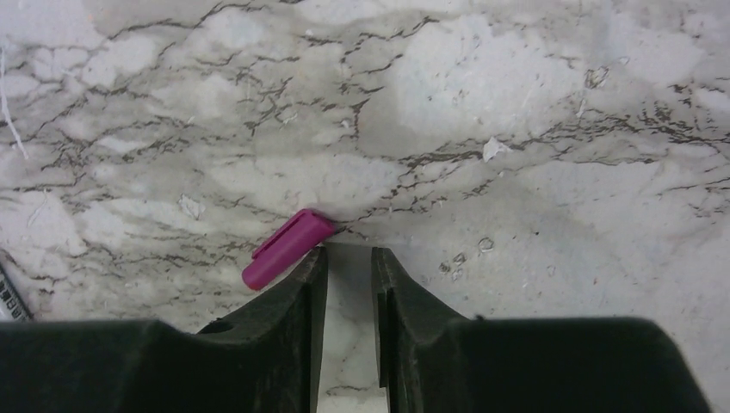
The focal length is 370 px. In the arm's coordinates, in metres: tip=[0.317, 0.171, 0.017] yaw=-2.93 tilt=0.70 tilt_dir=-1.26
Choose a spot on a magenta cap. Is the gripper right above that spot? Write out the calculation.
Magenta cap: at (307, 228)
Where the gripper would land: (351, 252)
Gap right in the picture ≈ -0.016 m
Gap up in the picture ≈ 0.012 m
Picture right, in the arm's axes = (cos(yaw), sin(yaw)) = (cos(-2.93), sin(-2.93)) = (-0.978, -0.210)
Picture up, in the arm's axes = (-sin(yaw), cos(yaw)) = (0.210, -0.978)
Move = gap right · picture right + gap up · picture up = -0.016 · (-0.978, -0.210) + 0.012 · (0.210, -0.978) = (0.018, -0.008) m
Goal = tip + move = (0.317, 0.171) + (0.018, -0.008) = (0.335, 0.163) m
Distance to move = √(0.018² + (-0.008)²) = 0.01970 m
Lined up (within 0.02 m)? 0.01970 < 0.02, so yes
